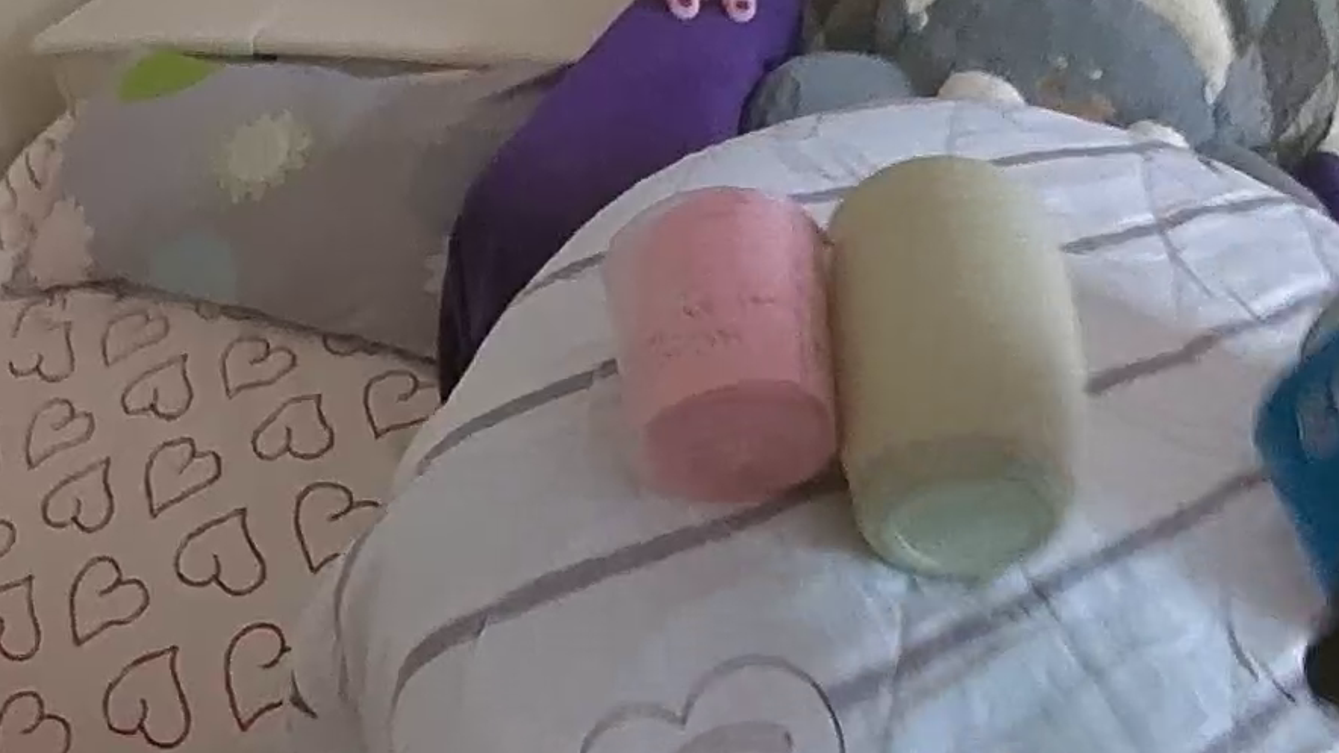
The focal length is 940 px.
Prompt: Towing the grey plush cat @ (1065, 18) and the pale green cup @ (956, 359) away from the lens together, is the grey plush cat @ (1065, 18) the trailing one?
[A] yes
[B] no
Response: [B] no

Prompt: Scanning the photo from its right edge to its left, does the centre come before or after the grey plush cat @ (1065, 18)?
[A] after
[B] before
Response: [A] after

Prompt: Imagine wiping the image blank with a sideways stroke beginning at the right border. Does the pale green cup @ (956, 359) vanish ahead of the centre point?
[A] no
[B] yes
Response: [B] yes

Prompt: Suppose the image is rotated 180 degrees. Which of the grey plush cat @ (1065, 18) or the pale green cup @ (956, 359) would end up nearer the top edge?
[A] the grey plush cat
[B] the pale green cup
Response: [B] the pale green cup

